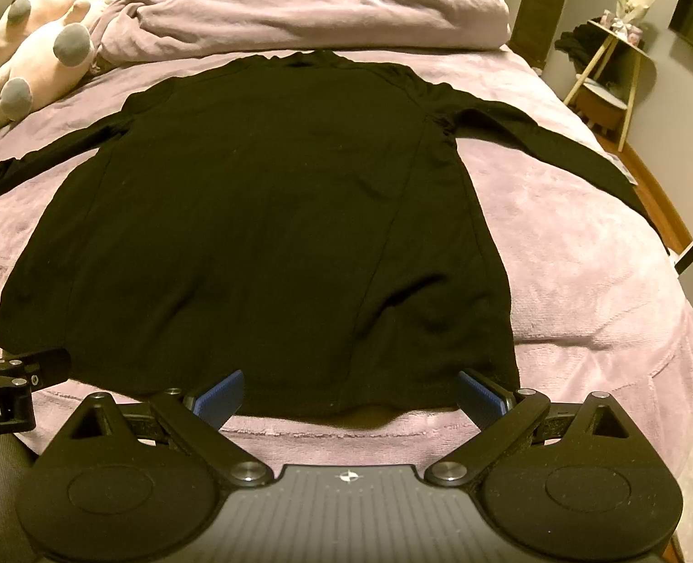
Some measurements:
Identify whichever of the spot at pixel x=136, y=227 and the spot at pixel x=466, y=323 lies farther from the camera. the spot at pixel x=136, y=227
Range to the spot at pixel x=627, y=388? around 20.6 centimeters
Say the depth of the spot at pixel x=340, y=536. around 4.0 centimeters
Along the viewing direction, how far away is the spot at pixel x=476, y=454? around 6.0 centimeters
The spot at pixel x=340, y=536 and the spot at pixel x=476, y=454: distance? around 3.4 centimeters
How far back from the lens is the spot at pixel x=441, y=183? around 29.5 centimeters
Give the 3D distance separating the spot at pixel x=627, y=388 and the spot at pixel x=466, y=323. around 17.3 centimeters
